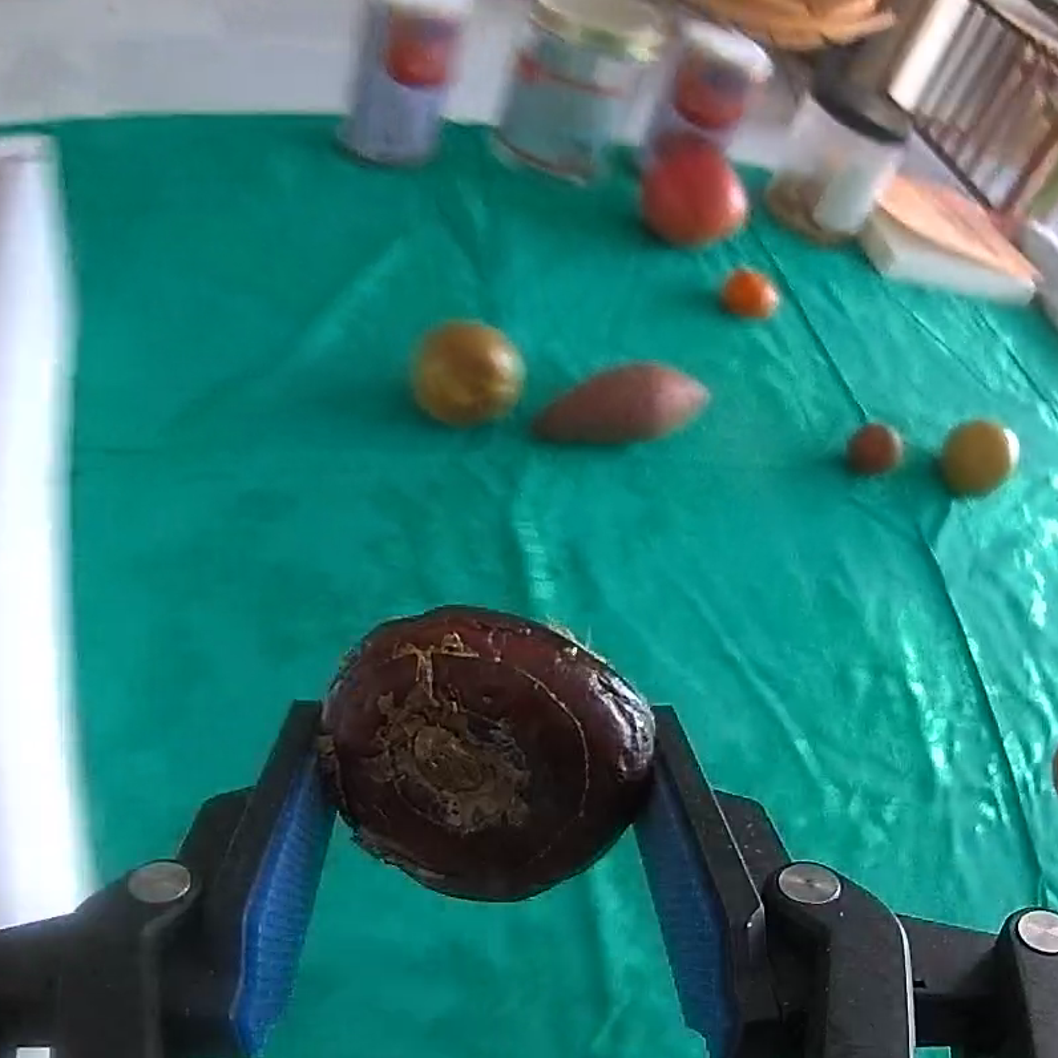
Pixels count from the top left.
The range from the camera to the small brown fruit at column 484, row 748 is 100 millimetres.
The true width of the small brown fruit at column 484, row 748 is 43 millimetres.
